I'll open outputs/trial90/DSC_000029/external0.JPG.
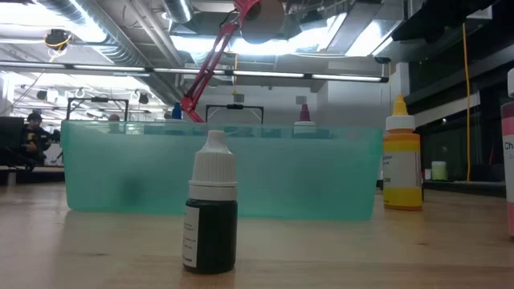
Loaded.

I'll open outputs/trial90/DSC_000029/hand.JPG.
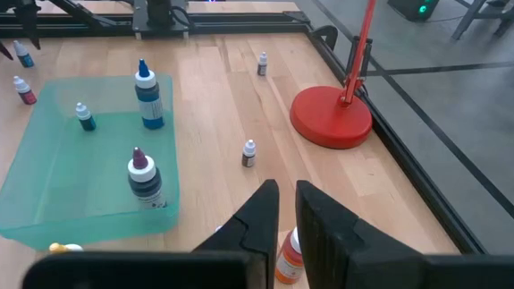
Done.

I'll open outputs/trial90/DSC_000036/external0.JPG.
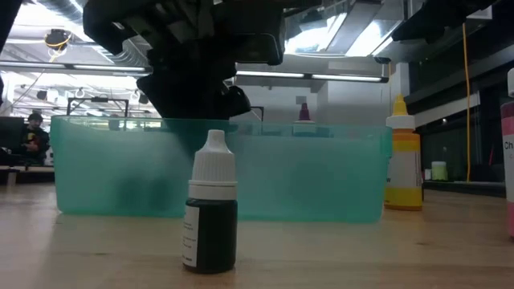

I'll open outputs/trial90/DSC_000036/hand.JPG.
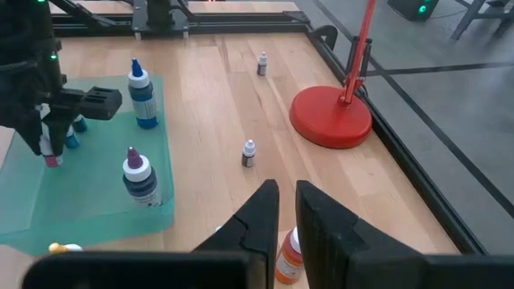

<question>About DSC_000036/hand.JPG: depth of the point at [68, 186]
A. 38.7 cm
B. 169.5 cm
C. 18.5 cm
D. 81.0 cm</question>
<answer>A</answer>
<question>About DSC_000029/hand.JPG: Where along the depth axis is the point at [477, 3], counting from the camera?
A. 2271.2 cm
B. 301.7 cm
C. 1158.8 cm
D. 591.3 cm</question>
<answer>B</answer>
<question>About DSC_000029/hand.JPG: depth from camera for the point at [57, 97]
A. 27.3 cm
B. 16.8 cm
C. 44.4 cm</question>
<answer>C</answer>
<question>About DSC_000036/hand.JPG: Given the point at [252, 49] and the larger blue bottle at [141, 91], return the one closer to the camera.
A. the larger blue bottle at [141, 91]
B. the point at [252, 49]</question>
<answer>A</answer>
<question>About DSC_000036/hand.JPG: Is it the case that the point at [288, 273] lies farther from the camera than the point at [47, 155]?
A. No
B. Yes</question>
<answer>A</answer>
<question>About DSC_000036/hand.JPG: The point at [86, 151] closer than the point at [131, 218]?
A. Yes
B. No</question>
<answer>B</answer>
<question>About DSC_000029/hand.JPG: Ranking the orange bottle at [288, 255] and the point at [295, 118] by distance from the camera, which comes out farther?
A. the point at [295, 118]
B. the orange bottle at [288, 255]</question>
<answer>A</answer>
